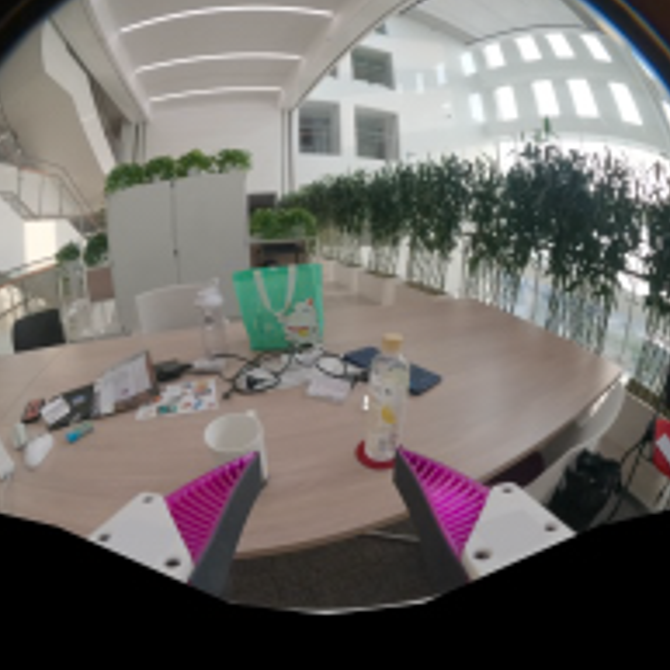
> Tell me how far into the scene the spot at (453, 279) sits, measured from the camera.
3.10 metres
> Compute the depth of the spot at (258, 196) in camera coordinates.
7.48 metres
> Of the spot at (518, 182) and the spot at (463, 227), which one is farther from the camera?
the spot at (463, 227)
